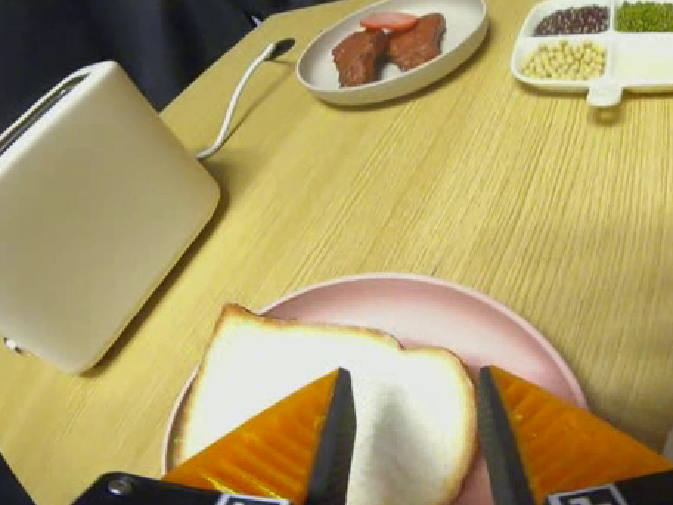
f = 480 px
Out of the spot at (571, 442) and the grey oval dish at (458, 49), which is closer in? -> the spot at (571, 442)
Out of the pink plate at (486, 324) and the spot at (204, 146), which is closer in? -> the pink plate at (486, 324)
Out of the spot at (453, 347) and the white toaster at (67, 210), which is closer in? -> the spot at (453, 347)
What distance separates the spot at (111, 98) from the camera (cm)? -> about 28 centimetres
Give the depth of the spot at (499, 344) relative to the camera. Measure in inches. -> about 8 inches
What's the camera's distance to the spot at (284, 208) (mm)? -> about 356 millimetres
